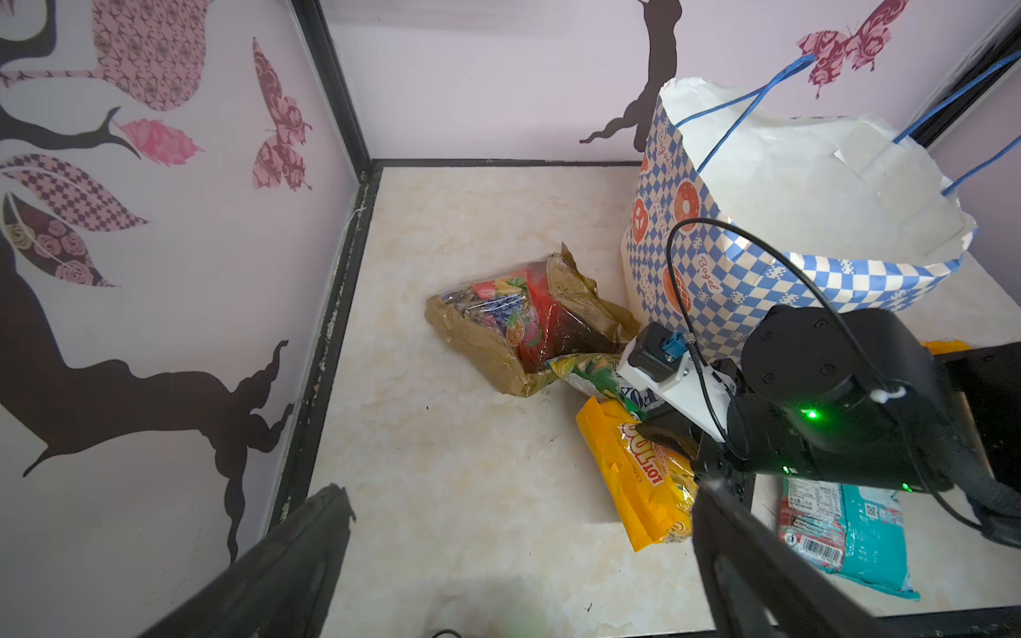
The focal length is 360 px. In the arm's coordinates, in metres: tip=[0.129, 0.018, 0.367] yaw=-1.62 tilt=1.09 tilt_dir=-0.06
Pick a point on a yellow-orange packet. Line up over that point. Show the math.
Yellow-orange packet: pixel (646, 475)
Going straight down, the gripper lands at: (510, 559)
Error right in the picture: about 0.129 m
Error up in the picture: about 0.058 m
Picture right, in the arm's axes = (cos(yaw), sin(yaw)) = (cos(-1.62), sin(-1.62)) = (-0.049, -0.999)
Picture up, in the arm's axes = (-sin(yaw), cos(yaw)) = (0.999, -0.049)
Move = error right * picture right + error up * picture up = 0.129 * (-0.049, -0.999) + 0.058 * (0.999, -0.049) = (0.052, -0.132) m
Goal = tip + move = (0.129, 0.018) + (0.052, -0.132) = (0.181, -0.114) m
Length of the move = sqrt(0.052^2 + (-0.132)^2) = 0.142 m
Already lined up (within 0.02 m)? 0.142 >= 0.02, so no
